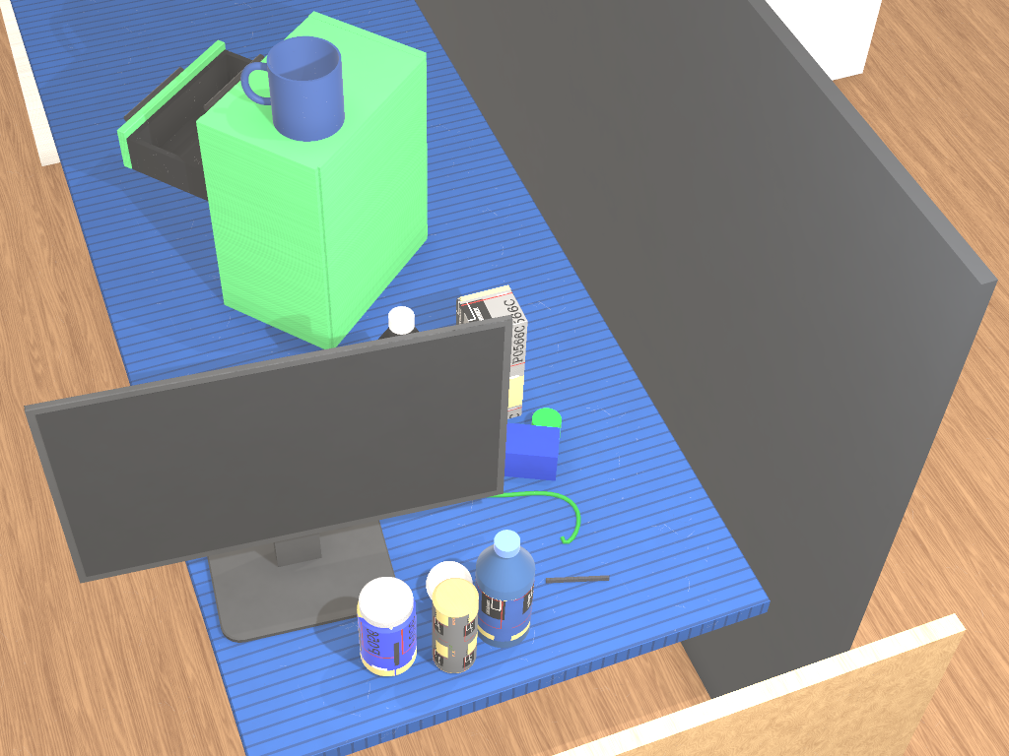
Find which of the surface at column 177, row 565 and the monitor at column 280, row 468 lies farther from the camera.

surface at column 177, row 565

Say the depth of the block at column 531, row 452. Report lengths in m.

1.97

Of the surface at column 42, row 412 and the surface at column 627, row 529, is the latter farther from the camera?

yes

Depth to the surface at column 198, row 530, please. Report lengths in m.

1.77

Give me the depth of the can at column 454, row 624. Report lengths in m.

1.73

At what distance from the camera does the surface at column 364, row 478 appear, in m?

1.79

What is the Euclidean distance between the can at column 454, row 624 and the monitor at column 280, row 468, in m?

0.27

